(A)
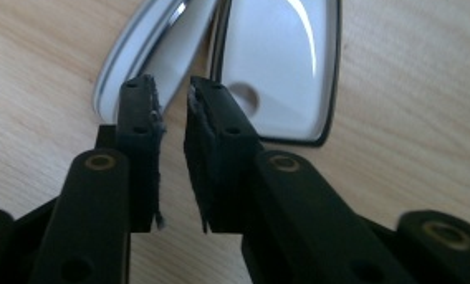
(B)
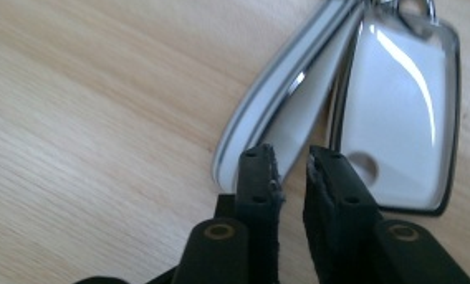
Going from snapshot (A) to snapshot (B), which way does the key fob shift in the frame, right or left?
right
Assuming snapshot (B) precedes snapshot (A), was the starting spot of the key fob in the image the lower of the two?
yes
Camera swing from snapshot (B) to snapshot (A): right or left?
right
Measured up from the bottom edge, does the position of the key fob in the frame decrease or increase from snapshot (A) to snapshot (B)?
decrease
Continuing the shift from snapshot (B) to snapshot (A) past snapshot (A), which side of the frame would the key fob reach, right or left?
left
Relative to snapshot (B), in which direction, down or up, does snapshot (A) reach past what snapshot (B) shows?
down
